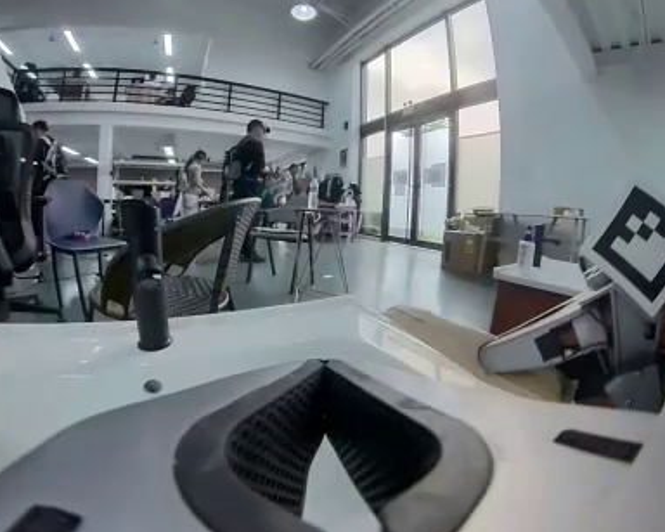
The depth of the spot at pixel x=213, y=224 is 56 cm.
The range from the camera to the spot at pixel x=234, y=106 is 496 cm.
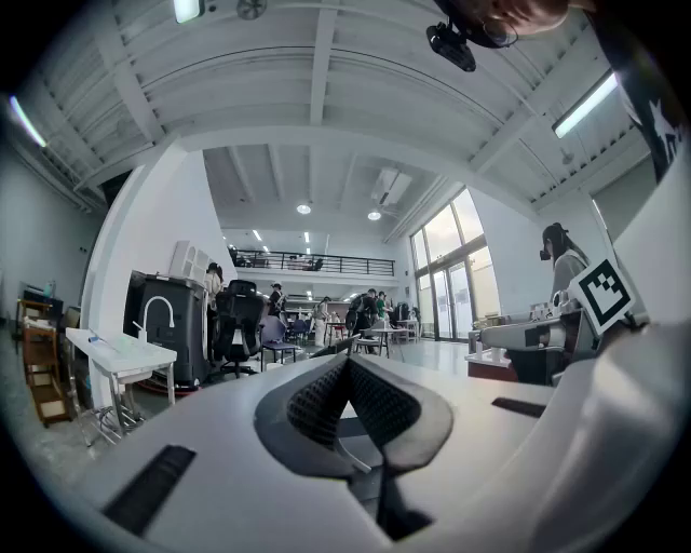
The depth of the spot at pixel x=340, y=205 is 692 cm.
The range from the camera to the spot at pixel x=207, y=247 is 286 cm.
